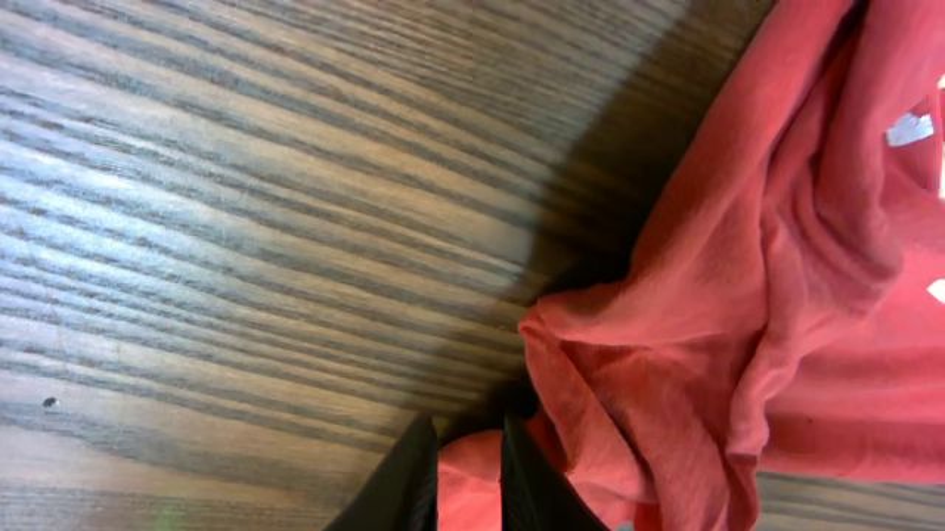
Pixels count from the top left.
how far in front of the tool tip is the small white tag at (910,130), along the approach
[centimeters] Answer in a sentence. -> The approach-axis offset between the TCP and the small white tag at (910,130) is 5.7 cm.
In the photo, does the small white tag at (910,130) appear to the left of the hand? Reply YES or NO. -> NO.
